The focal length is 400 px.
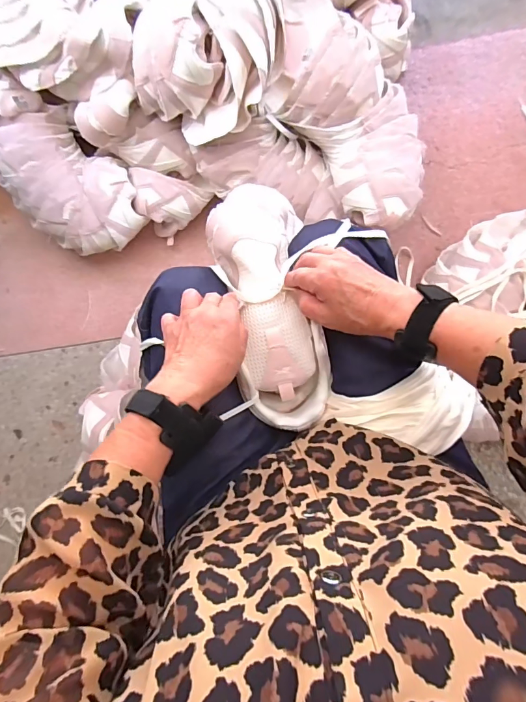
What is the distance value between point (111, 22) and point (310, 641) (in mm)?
866

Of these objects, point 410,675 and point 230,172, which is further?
point 230,172

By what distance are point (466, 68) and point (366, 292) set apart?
78.9 cm

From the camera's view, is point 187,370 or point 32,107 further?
point 32,107

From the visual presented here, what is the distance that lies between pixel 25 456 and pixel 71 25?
0.834 m

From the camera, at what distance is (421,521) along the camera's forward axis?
0.259m

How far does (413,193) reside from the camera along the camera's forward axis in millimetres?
677

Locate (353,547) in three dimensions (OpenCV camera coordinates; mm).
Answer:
(58, 126, 259)

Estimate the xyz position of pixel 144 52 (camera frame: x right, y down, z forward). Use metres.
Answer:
(-0.188, -0.475, 0.642)

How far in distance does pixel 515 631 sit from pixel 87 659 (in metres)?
0.220

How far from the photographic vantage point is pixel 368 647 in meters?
0.185

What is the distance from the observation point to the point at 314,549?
10.18 inches

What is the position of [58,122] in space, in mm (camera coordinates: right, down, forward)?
(-398, -443, 784)

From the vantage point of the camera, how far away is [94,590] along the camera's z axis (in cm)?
26.0

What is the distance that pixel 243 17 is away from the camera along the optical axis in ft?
1.962

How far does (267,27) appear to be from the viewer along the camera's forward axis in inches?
24.27

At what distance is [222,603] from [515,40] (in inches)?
44.61

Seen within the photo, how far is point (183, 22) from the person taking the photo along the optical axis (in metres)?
0.602

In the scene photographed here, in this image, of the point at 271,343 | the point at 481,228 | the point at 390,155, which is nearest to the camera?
the point at 271,343

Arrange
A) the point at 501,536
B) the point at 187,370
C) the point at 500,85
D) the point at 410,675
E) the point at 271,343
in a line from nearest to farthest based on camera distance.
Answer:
the point at 410,675
the point at 501,536
the point at 187,370
the point at 271,343
the point at 500,85

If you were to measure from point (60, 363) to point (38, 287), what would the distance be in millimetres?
179

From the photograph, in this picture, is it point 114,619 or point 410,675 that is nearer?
point 410,675

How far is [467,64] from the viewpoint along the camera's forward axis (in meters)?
0.837
